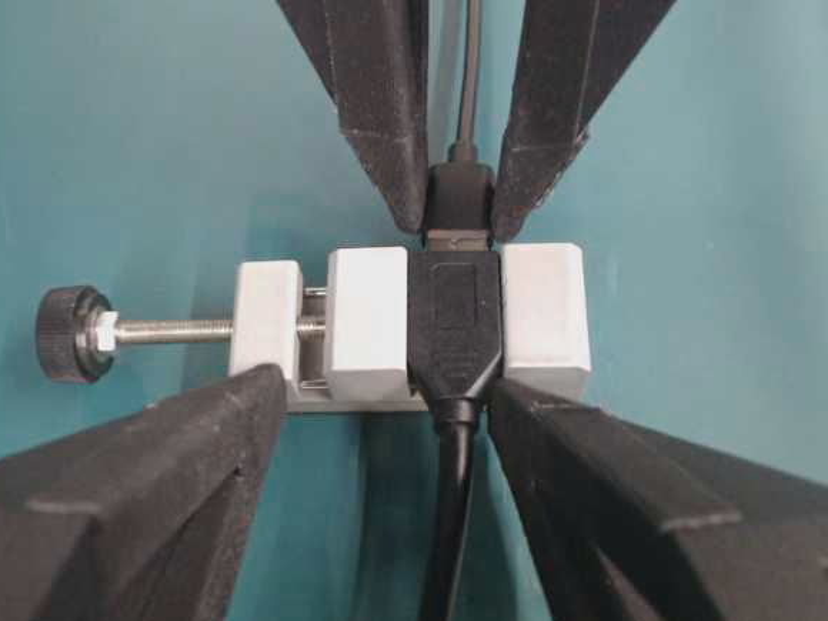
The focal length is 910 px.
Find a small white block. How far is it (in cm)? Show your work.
Pixel: (547, 343)
Edge pixels: (505, 322), (587, 321)
Size in pixels = sqrt((587 - 505)^2 + (322 - 321)^2) = 82 px
True size ≈ 1.5 cm
Depth = focal length * true size / size in pixels = 910 * 1.5 / 82 = 16.6 cm
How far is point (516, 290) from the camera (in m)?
0.17
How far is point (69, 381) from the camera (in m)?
0.19
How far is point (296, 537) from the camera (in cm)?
17.2
